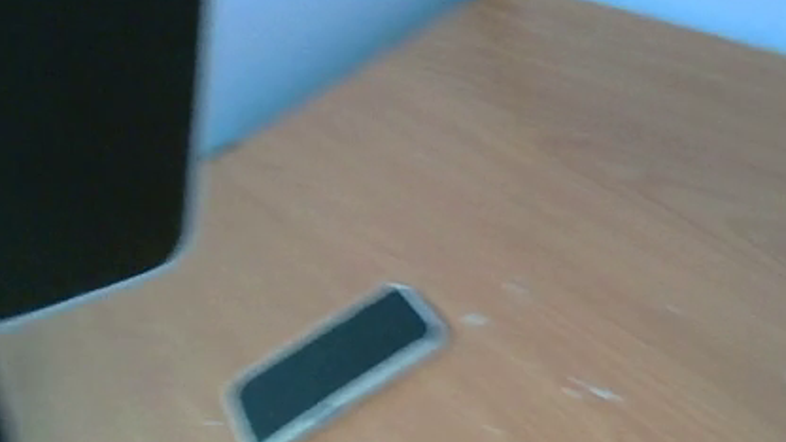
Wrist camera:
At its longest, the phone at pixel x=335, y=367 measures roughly six inches.
